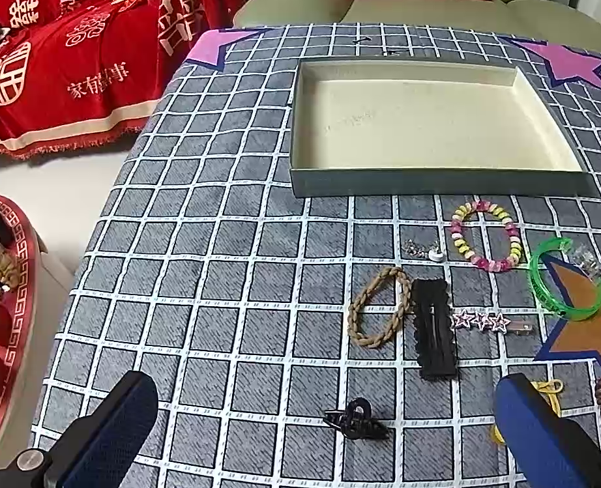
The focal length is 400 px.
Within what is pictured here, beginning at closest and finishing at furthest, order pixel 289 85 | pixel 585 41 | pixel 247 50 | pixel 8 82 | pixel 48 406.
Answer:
pixel 48 406, pixel 289 85, pixel 247 50, pixel 585 41, pixel 8 82

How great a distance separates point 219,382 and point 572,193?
37.3 centimetres

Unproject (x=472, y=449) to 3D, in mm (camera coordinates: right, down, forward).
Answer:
(113, 135, 223)

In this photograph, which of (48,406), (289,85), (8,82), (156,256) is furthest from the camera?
(8,82)

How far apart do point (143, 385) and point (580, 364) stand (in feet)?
0.984

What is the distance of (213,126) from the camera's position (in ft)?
1.475

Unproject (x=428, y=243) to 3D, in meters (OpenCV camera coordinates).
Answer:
(0.107, -0.001, 0.324)

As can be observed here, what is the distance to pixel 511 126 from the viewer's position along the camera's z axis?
0.408 m

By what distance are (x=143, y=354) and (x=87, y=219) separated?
42.21 inches

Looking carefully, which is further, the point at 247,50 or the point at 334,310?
the point at 247,50

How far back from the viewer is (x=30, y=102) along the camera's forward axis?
1121 millimetres

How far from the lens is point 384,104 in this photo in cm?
44.0

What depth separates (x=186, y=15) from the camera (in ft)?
3.023

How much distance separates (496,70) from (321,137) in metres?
0.263

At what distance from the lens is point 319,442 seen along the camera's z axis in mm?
239

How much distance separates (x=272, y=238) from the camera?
1.124 ft

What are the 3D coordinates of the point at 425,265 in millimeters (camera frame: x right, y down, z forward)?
(99, 17, 309)

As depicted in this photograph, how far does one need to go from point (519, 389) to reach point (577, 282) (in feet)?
0.860

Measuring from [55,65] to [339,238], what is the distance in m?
1.235

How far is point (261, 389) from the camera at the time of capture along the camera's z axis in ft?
0.869

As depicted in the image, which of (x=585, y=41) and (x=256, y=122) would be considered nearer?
(x=256, y=122)

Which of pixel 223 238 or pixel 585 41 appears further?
pixel 585 41

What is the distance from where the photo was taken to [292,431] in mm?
245
